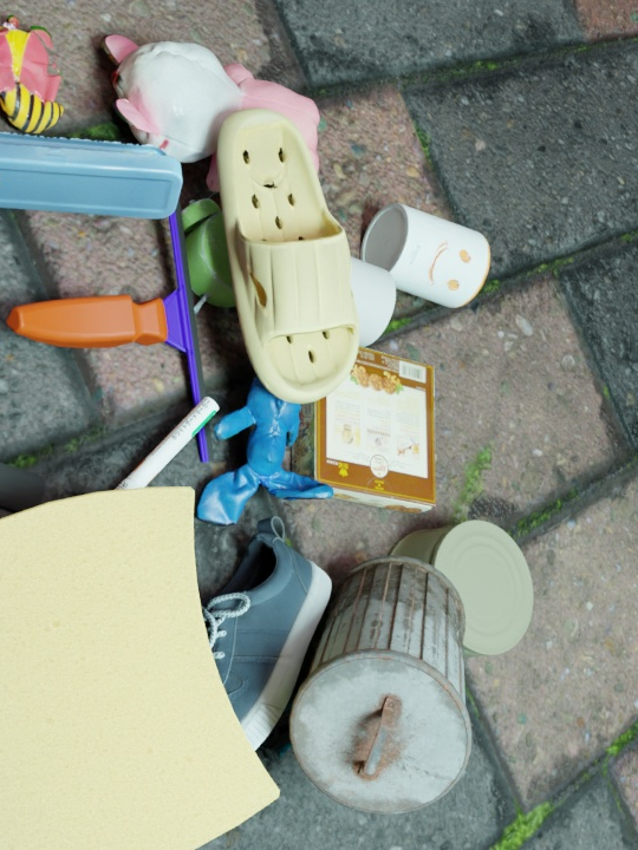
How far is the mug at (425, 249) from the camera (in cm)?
109.8
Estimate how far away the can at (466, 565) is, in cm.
102.0
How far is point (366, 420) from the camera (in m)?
1.006
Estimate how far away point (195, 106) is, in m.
0.944
